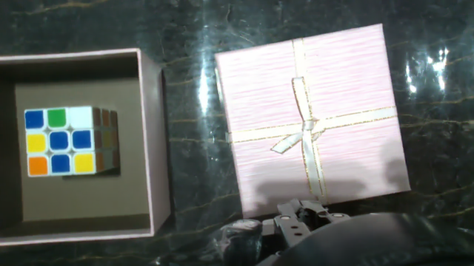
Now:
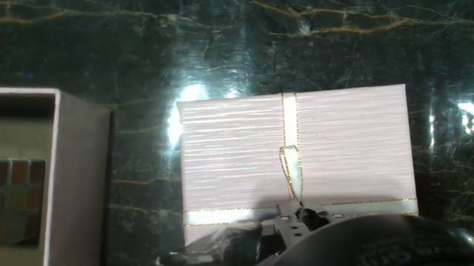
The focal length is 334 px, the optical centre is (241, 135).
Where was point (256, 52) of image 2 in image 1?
[267, 10]
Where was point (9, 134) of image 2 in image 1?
[85, 93]
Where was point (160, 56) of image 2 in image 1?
[193, 22]
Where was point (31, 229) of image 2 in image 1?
[116, 161]
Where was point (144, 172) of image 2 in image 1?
[192, 112]
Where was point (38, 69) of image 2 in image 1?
[100, 41]
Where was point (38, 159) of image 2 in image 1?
[114, 110]
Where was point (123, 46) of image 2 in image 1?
[164, 17]
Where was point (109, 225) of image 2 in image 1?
[172, 154]
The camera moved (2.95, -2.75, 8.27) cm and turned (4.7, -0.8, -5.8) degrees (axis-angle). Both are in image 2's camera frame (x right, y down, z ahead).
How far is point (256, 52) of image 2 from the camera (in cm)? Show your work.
Match in image 1: (267, 10)
Lens distortion: small
With the camera's turn undone = (267, 10) rotated by (-4.7, 0.8, 5.8) degrees = (282, 44)
Shift in x = 282 - 256 = 26 px
Pixels from centre = 282 - 241 = 41 px
Depth = (focal length × move right - pixels from centre × move ahead) / shift = (334 × 2.95 - 41 × 8.27) / 26 = (985.3 - 339.07) / 26 = 646.23 / 26 = 24.9 cm
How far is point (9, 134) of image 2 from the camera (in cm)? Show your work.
Match in image 1: (85, 93)
Lens distortion: small
With the camera's turn undone = (85, 93) rotated by (-4.7, 0.8, 5.8) degrees = (96, 106)
Shift in x = 96 - 9 = 87 px
Pixels from centre = 96 - 241 = -145 px
Depth = (focal length × move right - pixels from centre × move ahead) / shift = (334 × 2.95 - (-145) × 8.27) / 87 = (985.3 - (-1199.15)) / 87 = 2184.45 / 87 = 25.1 cm
